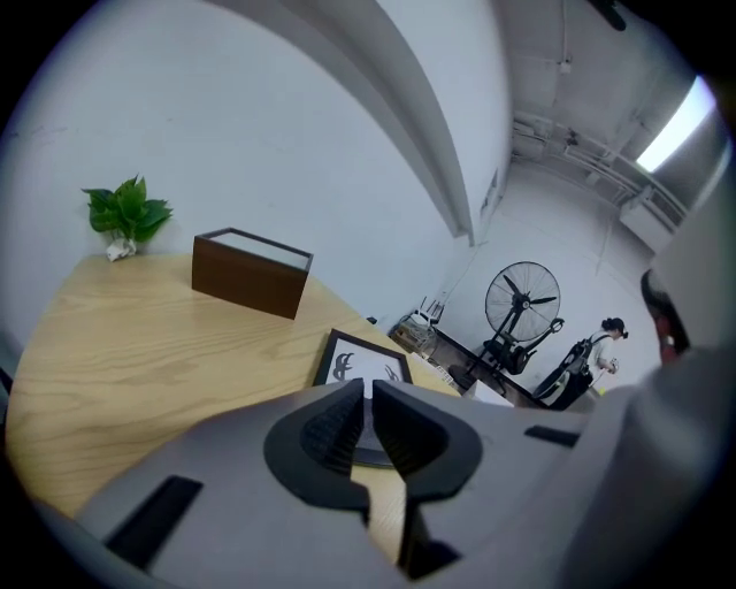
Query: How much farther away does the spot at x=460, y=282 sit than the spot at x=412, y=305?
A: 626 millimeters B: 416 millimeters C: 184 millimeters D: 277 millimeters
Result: A
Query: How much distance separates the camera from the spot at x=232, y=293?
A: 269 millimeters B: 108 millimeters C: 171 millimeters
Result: A
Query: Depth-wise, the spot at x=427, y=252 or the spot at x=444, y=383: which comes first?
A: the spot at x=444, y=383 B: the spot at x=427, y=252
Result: A
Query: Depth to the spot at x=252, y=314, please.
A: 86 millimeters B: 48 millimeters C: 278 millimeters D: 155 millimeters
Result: C
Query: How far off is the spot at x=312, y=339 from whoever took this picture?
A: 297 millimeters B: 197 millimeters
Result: A
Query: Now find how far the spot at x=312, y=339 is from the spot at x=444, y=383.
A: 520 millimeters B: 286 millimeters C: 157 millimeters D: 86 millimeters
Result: B
